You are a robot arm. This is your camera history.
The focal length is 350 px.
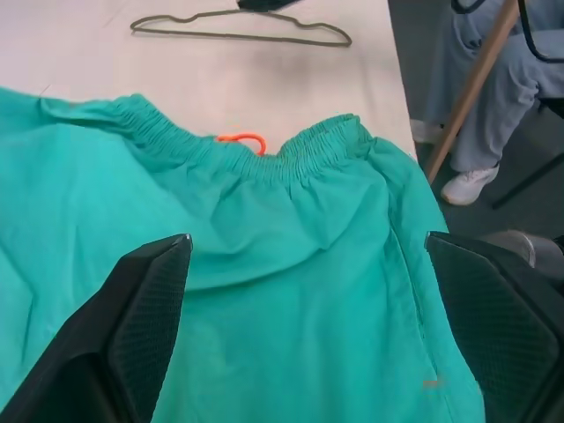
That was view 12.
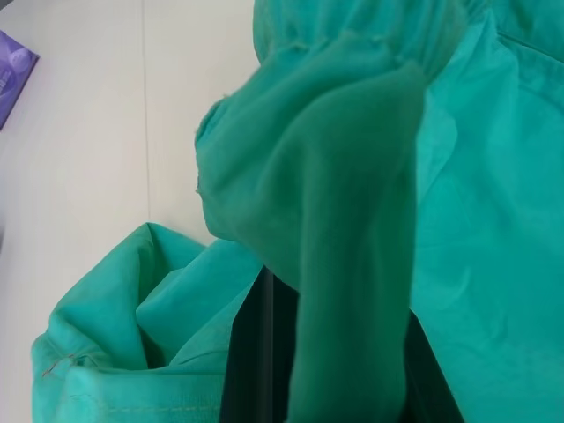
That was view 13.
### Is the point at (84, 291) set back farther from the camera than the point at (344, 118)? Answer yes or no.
Yes

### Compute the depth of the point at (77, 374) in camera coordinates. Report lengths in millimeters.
112 mm

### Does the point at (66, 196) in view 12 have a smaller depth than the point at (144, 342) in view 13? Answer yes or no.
No

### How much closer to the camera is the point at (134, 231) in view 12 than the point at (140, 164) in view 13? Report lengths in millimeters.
105 mm

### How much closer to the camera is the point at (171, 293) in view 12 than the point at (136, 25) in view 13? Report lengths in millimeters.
308 mm

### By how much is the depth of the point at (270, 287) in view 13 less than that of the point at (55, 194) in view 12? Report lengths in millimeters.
158 mm

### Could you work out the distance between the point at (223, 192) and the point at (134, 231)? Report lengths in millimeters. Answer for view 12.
65 mm

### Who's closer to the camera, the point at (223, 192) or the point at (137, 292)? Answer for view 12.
The point at (137, 292)

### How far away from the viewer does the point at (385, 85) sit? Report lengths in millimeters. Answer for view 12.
363 mm

